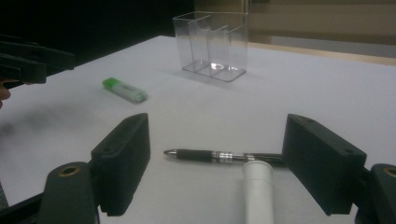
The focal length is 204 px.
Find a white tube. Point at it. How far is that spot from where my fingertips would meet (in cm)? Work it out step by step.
Where the fingertips would meet: pixel (213, 123), depth ≈ 11.2 cm
White tube: pixel (258, 193), depth ≈ 15.4 cm
Forward = object depth - fingertip depth = 15.4 - 11.2 = 4.2 cm
Right of the fingertips ≈ 3.7 cm
Down from the fingertips ≈ 5.6 cm
Straight-line distance = √(forward² + right² + down²) = √(4.2² + 3.7² + 5.6²) = 7.9 cm
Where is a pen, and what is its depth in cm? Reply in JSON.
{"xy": [210, 155], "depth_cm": 21.4}
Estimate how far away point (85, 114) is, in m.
0.323
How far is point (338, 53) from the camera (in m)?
0.463
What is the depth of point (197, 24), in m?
0.342
